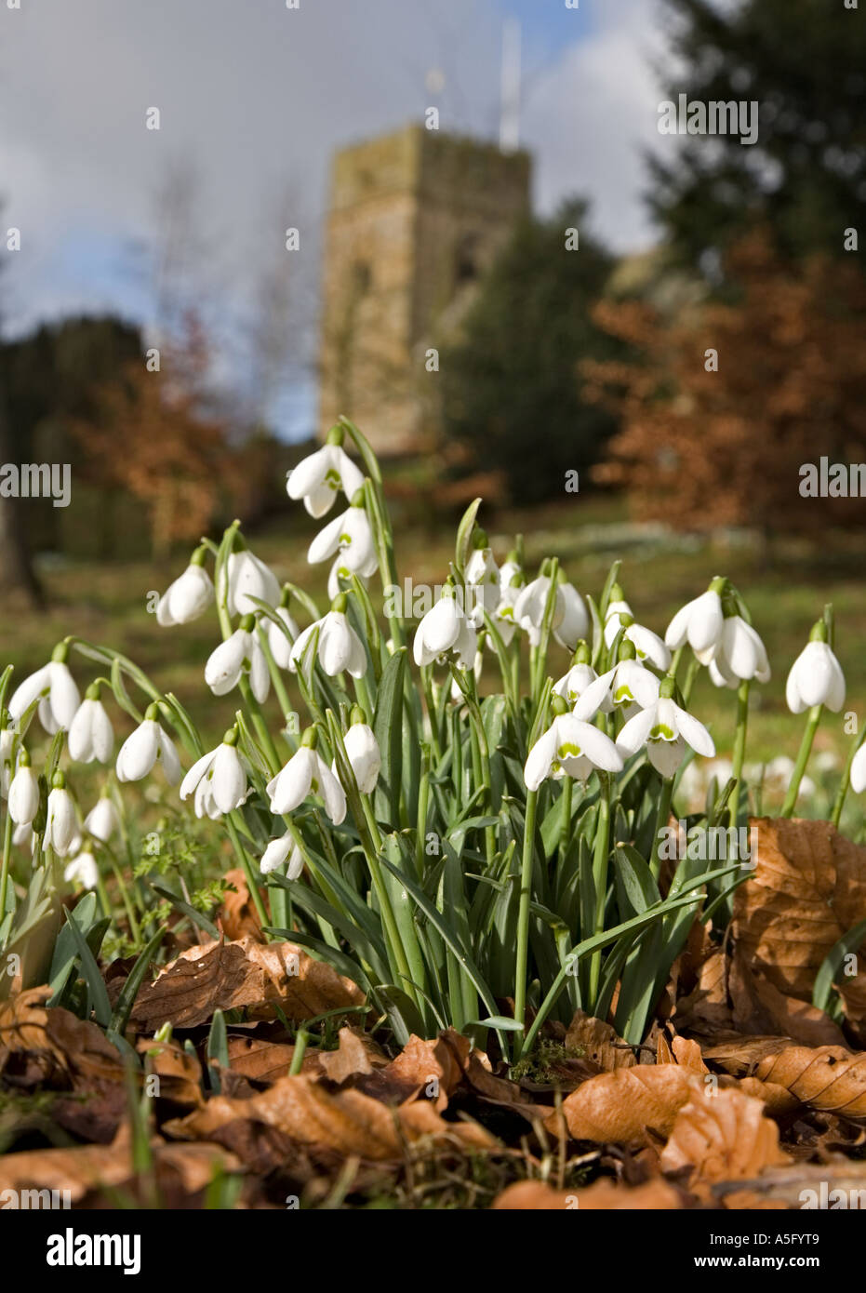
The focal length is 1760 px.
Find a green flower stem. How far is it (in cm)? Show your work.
Pixel: (525, 914)
Opposite edges: (517, 1048), (530, 790)
Apparent size = sqrt((530 - 517)^2 + (1048 - 790)^2) = 258 px
True size: about 7.7 cm
Distance from the camera = focal length * true size / apparent size = 1760 * 7.7 / 258 = 52.5 cm
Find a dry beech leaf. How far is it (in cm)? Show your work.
Pixel: (331, 1119)
Opposite edges: (168, 1124), (491, 1137)
Apparent size = sqrt((491 - 168)^2 + (1137 - 1124)^2) = 323 px
True size: about 8.1 cm
Distance from the camera = focal length * true size / apparent size = 1760 * 8.1 / 323 = 44.1 cm
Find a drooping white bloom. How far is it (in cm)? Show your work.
Pixel: (570, 752)
Opposite edges: (526, 762), (613, 742)
Apparent size = sqrt((613 - 526)^2 + (762 - 742)^2) = 89 px
True size: about 2.5 cm
Distance from the camera = focal length * true size / apparent size = 1760 * 2.5 / 89 = 49.4 cm
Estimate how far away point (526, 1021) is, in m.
0.55
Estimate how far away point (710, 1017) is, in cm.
58.1
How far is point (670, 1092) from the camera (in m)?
0.48
